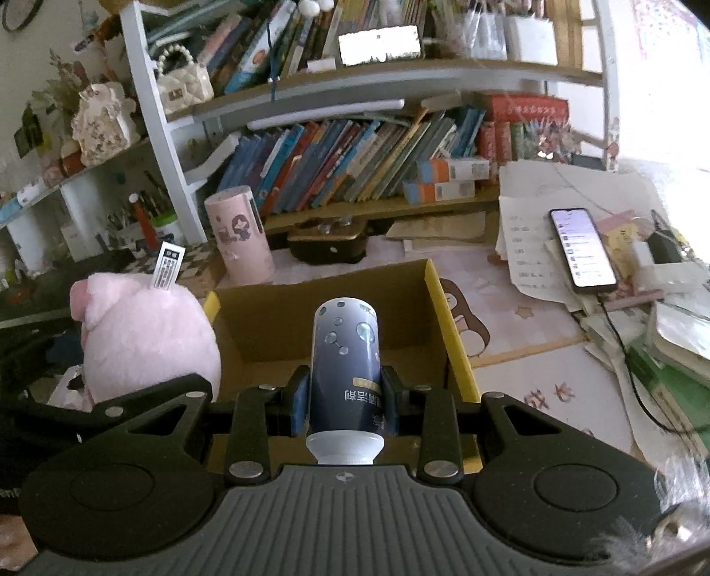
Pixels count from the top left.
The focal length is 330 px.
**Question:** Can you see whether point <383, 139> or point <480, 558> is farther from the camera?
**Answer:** Point <383, 139>.

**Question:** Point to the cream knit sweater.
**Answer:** No cream knit sweater in view.

